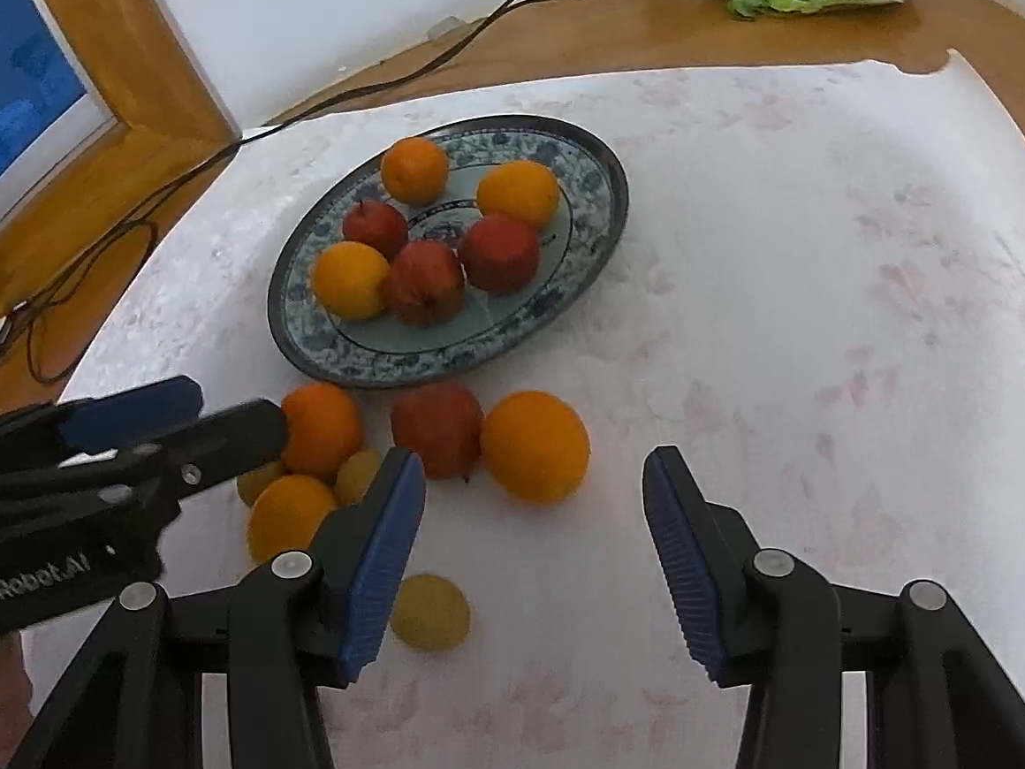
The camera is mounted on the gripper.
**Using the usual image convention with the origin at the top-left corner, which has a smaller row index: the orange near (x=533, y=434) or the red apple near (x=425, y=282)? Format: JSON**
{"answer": "the red apple"}

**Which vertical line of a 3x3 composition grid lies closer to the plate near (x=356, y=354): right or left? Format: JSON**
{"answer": "left"}

